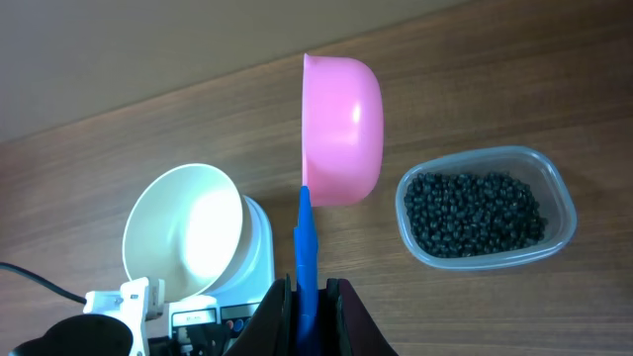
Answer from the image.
**What's the depth of the surface at 332,37 in this frame?**
Estimated at 55.3cm.

**what is distance of the surface at 415,63 to the camera**
Looks like 49.6cm.

**Please compute the straight-line distance between the surface at 316,316 and the surface at 332,37.**
Roughly 55.0cm in a straight line.

**Estimate the camera's range to the surface at 298,48.**
Around 56.9cm.

